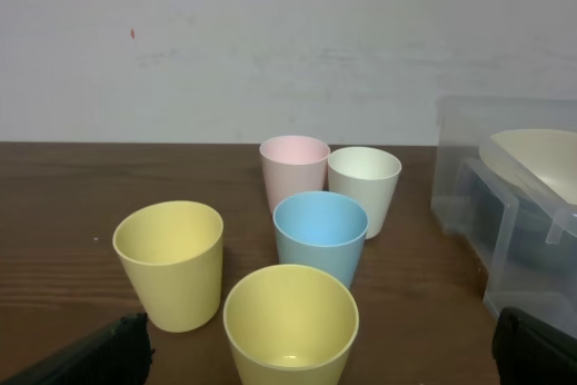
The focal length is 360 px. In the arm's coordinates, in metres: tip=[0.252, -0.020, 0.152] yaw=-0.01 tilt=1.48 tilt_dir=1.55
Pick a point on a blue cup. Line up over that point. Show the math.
Blue cup: at (320, 220)
Where the gripper would land: below the picture
Offset right in the picture: about 0.012 m
Offset up in the picture: about 0.203 m
Picture right, in the arm's axes = (cos(yaw), sin(yaw)) = (cos(-0.01), sin(-0.01)) = (1.000, -0.010)
Picture up, in the arm's axes = (-sin(yaw), cos(yaw)) = (0.010, 1.000)
Move = offset right * picture right + offset up * picture up = 0.012 * (1.000, -0.010) + 0.203 * (0.010, 1.000) = (0.014, 0.203) m
Goal = tip + move = (0.252, -0.020) + (0.014, 0.203) = (0.266, 0.183) m
Distance to move = sqrt(0.014^2 + 0.203^2) = 0.203 m
Lined up to begin with (within 0.02 m)? 0.203 >= 0.02, so no
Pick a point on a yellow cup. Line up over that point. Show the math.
Yellow cup: at (168, 244)
Where the gripper would land: below the picture
Offset right in the picture: about -0.113 m
Offset up in the picture: about 0.169 m
Picture right, in the arm's axes = (cos(yaw), sin(yaw)) = (cos(-0.01), sin(-0.01)) = (1.000, -0.010)
Picture up, in the arm's axes = (-sin(yaw), cos(yaw)) = (0.010, 1.000)
Move = offset right * picture right + offset up * picture up = -0.113 * (1.000, -0.010) + 0.169 * (0.010, 1.000) = (-0.111, 0.170) m
Goal = tip + move = (0.252, -0.020) + (-0.111, 0.170) = (0.141, 0.150) m
Distance to move = sqrt((-0.111)^2 + 0.170^2) = 0.203 m
Lined up to begin with (within 0.02 m)? 0.203 >= 0.02, so no
